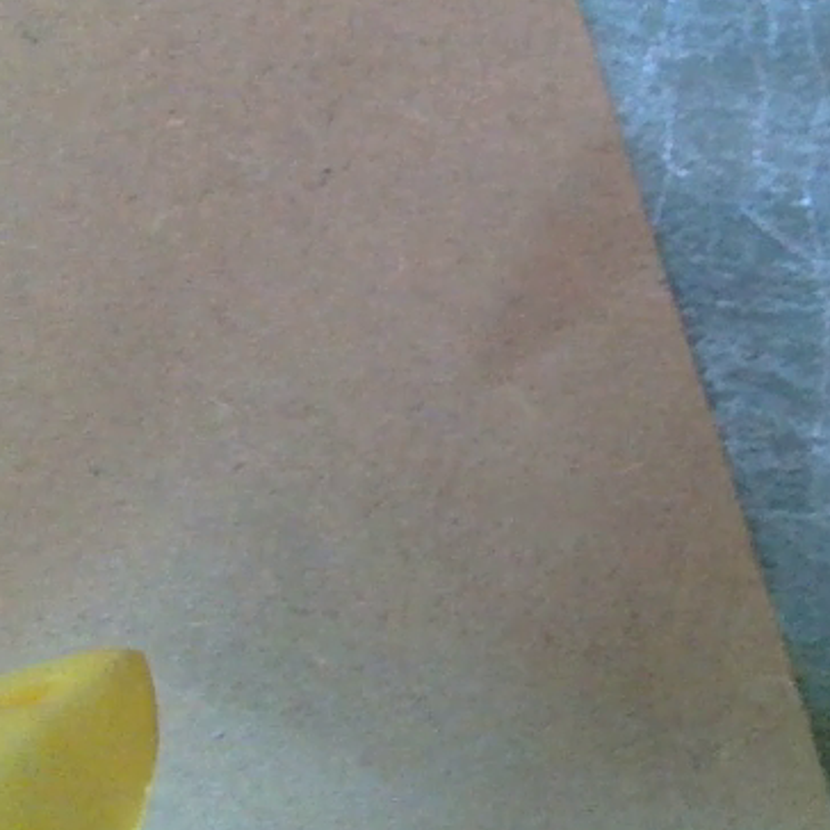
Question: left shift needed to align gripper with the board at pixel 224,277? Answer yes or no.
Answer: yes

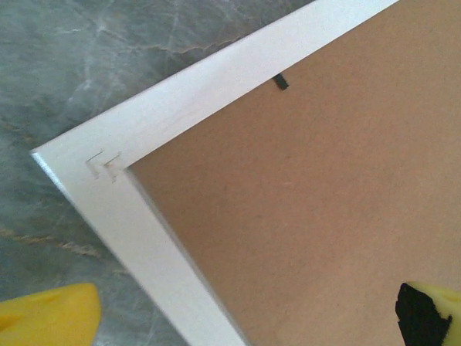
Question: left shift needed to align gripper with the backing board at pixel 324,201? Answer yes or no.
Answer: no

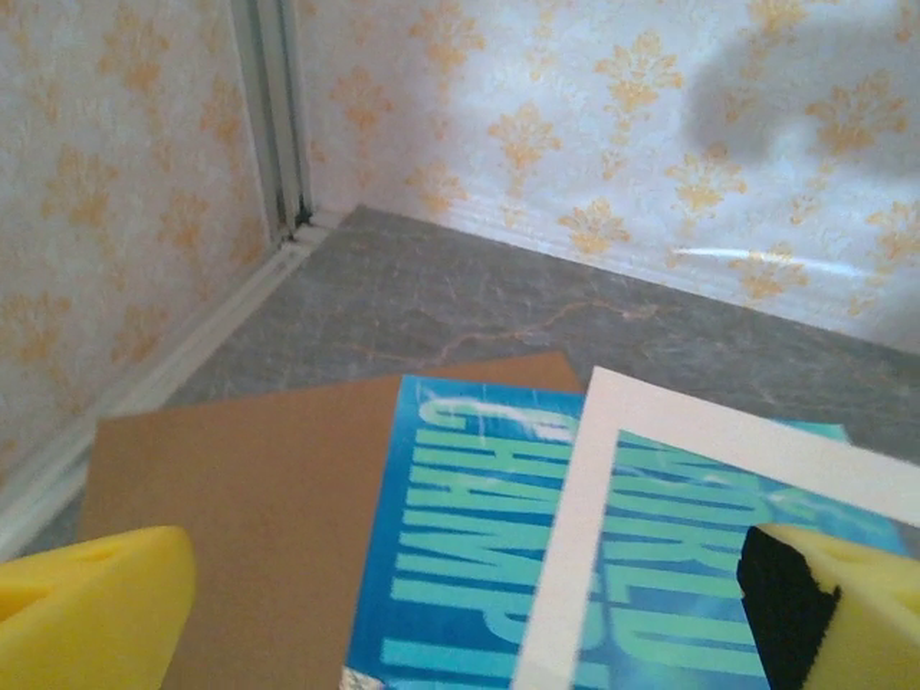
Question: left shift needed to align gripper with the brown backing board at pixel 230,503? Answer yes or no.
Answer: yes

